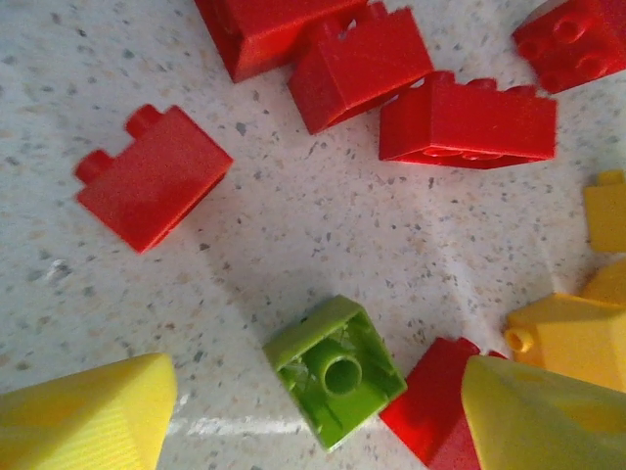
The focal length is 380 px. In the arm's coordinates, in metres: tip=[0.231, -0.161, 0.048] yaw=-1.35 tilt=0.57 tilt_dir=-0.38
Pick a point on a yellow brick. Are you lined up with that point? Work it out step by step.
Yellow brick: at (567, 339)
Spot straight below the gripper: (297, 352)
Offset right in the image ≈ 0.102 m
Offset up in the image ≈ -0.005 m (as if seen from straight overhead; perspective puts the point's pixel above the landing spot)
Image right, in the arm's axes = (cos(yaw), sin(yaw)) = (cos(-1.35), sin(-1.35)) = (0.219, -0.976)
Image up, in the arm's axes = (-sin(yaw), cos(yaw)) = (0.976, 0.219)
Move = offset right × image right + offset up × image up = 0.102 × (0.219, -0.976) + (-0.005) × (0.976, 0.219) = (0.017, -0.101) m
Goal = tip + move = (0.231, -0.161) + (0.017, -0.101) = (0.248, -0.262) m
Length of the move = √(0.017² + (-0.101)²) = 0.102 m
Lined up (within 0.02 m)? 0.102 ≥ 0.02, so no
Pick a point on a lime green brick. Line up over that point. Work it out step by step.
Lime green brick: at (335, 369)
Spot straight below the gripper: (297, 352)
Offset right in the image ≈ 0.014 m
Offset up in the image ≈ -0.008 m
Image right, in the arm's axes = (cos(yaw), sin(yaw)) = (cos(-1.35), sin(-1.35)) = (0.219, -0.976)
Image up, in the arm's axes = (-sin(yaw), cos(yaw)) = (0.976, 0.219)
Move = offset right × image right + offset up × image up = 0.014 × (0.219, -0.976) + (-0.008) × (0.976, 0.219) = (-0.005, -0.015) m
Goal = tip + move = (0.231, -0.161) + (-0.005, -0.015) = (0.226, -0.176) m
Length of the move = √((-0.005)² + (-0.015)²) = 0.016 m
Lined up already (within 0.02 m)? 0.016 < 0.02, so yes
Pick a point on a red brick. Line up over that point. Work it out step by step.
Red brick: at (429, 403)
Spot straight below the gripper: (297, 352)
Offset right in the image ≈ 0.047 m
Offset up in the image ≈ -0.023 m
Image right, in the arm's axes = (cos(yaw), sin(yaw)) = (cos(-1.35), sin(-1.35)) = (0.219, -0.976)
Image up, in the arm's axes = (-sin(yaw), cos(yaw)) = (0.976, 0.219)
Move = offset right × image right + offset up × image up = 0.047 × (0.219, -0.976) + (-0.023) × (0.976, 0.219) = (-0.012, -0.051) m
Goal = tip + move = (0.231, -0.161) + (-0.012, -0.051) = (0.219, -0.212) m
Length of the move = √((-0.012)² + (-0.051)²) = 0.052 m
Lined up already (within 0.02 m)? 0.052 ≥ 0.02, so no
